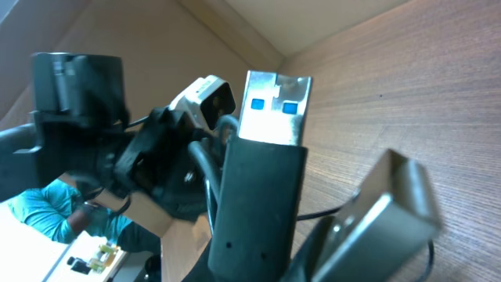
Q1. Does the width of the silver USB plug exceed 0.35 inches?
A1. Yes.

